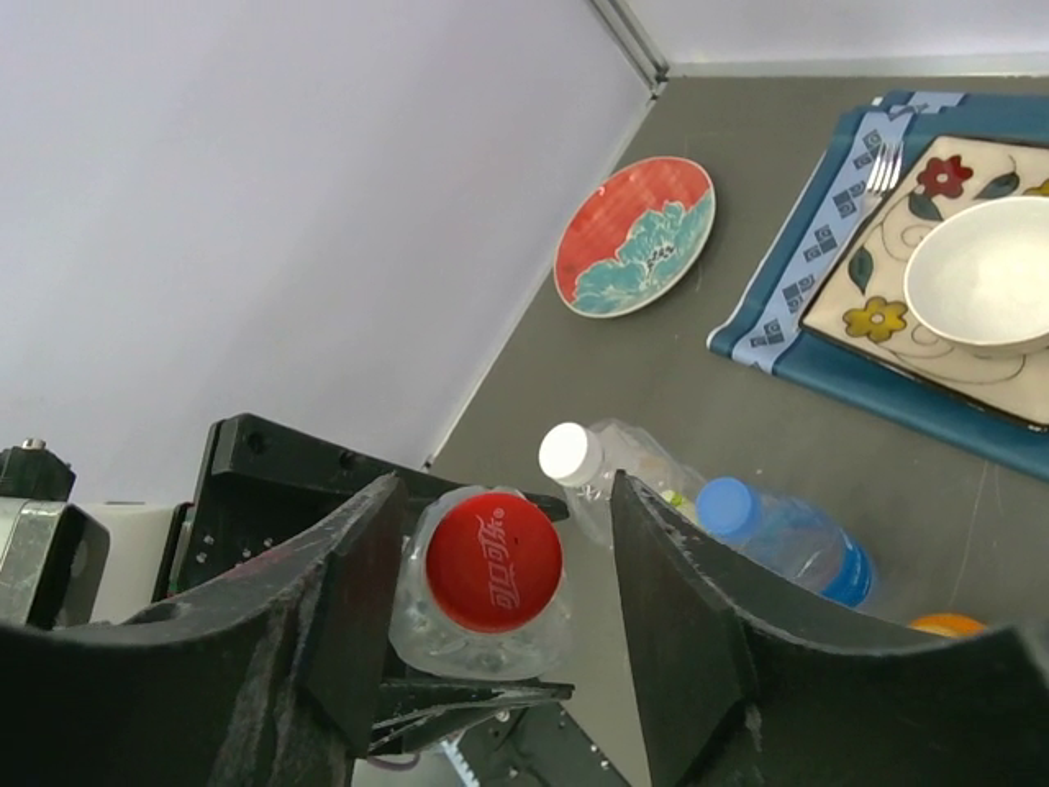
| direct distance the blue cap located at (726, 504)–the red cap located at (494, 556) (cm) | 24 |
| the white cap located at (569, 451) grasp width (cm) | 4 |
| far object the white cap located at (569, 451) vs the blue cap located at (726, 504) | white cap |
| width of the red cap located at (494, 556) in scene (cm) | 3 |
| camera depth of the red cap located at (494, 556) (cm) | 14 |
